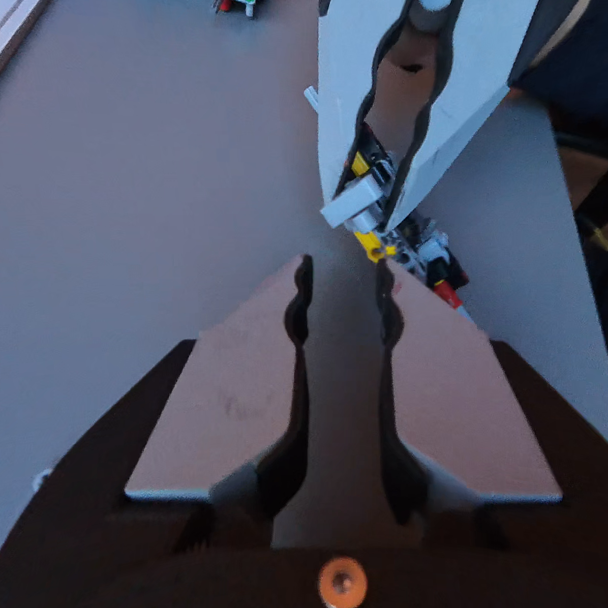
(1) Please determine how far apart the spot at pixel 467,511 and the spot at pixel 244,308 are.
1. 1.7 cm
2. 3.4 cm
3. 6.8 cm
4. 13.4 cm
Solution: 3.
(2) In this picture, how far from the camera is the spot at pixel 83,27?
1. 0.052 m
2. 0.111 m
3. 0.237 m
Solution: 3.
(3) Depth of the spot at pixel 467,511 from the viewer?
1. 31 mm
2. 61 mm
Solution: 2.
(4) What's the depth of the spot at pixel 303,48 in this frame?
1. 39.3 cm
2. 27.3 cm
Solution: 2.
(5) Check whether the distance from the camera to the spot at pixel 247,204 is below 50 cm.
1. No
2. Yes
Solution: 2.
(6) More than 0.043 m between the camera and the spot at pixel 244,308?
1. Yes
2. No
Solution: 1.
